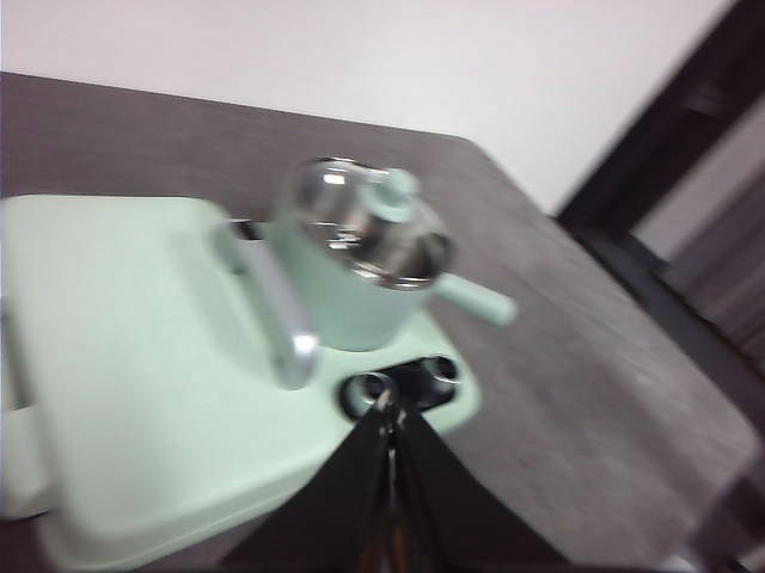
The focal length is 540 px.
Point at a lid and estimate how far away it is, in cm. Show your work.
Location: (365, 214)
Opposite edges: (295, 180), (450, 257)
Apparent span = sqrt((450 - 295)**2 + (257 - 180)**2) = 173 px
Actual span ~ 14.9 cm
Distance from the camera = focal length * actual span / apparent span = 540 * 14.9 / 173 = 46.5 cm
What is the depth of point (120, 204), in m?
0.412
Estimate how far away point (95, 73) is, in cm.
65.9
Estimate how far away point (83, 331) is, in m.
0.324
